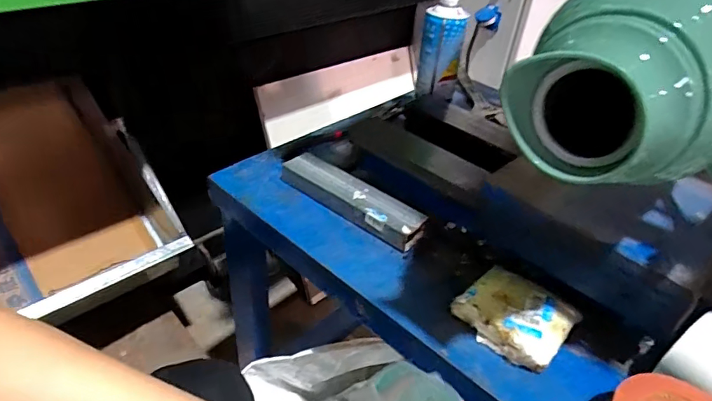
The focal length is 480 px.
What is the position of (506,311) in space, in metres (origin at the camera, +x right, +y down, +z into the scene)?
(0.145, 0.107, 0.461)

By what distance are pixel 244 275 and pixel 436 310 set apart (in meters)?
0.978

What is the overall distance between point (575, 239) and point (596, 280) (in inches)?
1.67

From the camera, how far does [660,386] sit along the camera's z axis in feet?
1.282

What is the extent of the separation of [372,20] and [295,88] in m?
0.255

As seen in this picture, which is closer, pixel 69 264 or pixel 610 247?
pixel 610 247

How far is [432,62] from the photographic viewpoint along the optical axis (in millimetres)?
733

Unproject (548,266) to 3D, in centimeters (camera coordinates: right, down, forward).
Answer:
(19.2, 6.6, 47.8)

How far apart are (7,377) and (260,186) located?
391 mm

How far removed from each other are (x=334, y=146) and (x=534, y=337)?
1.311 feet

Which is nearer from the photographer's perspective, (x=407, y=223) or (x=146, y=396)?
(x=146, y=396)

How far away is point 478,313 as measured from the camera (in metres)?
0.463

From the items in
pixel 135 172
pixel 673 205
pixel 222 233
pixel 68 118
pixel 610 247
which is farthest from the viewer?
pixel 222 233

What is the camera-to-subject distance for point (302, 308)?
4.384 ft

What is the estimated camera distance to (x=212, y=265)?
4.261 ft

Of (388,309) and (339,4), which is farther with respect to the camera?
(339,4)

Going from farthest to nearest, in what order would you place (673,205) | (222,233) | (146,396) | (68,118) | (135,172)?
1. (222,233)
2. (135,172)
3. (68,118)
4. (673,205)
5. (146,396)

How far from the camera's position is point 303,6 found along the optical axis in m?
0.992

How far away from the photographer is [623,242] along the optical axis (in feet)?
1.376

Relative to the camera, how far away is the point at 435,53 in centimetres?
72.6

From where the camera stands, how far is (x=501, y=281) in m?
0.496

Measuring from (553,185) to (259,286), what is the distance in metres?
1.043

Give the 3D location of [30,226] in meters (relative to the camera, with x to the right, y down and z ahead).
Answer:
(-0.849, 0.067, 1.248)
